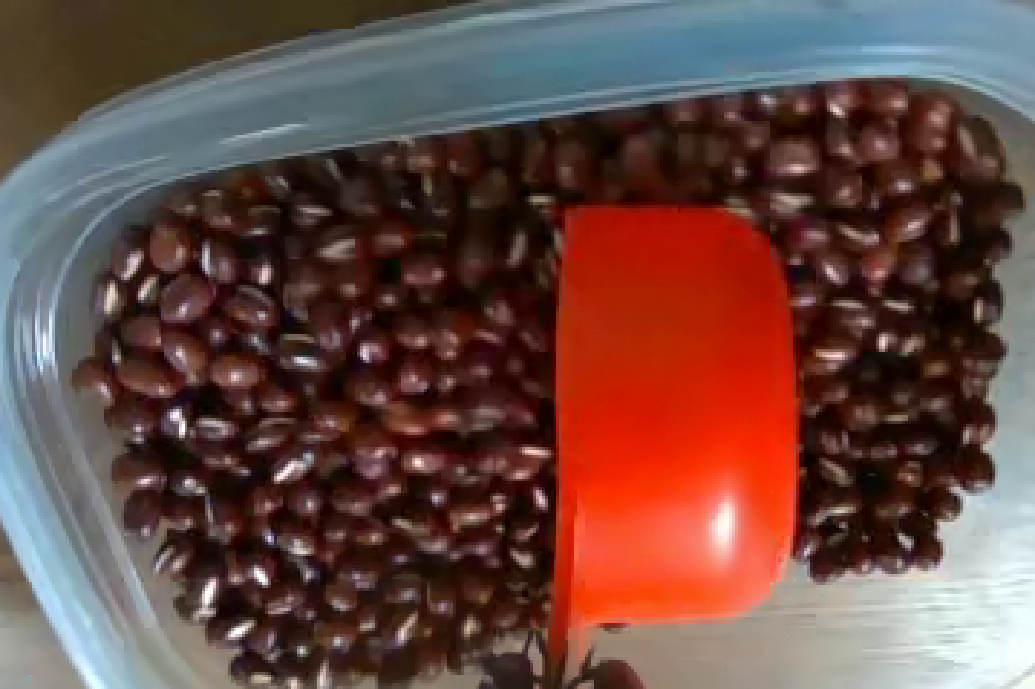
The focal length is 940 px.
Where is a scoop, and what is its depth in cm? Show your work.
Location: (678, 364)
Edges: (672, 620), (680, 208)
Size in pixels = sqrt((680 - 672)**2 + (620 - 208)**2) = 412 px
Real size ~ 5.5 cm
Distance = focal length * real size / size in pixels = 940 * 5.5 / 412 = 12.5 cm
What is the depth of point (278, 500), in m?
0.146
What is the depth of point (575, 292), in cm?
12.0
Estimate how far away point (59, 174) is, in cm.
11.2
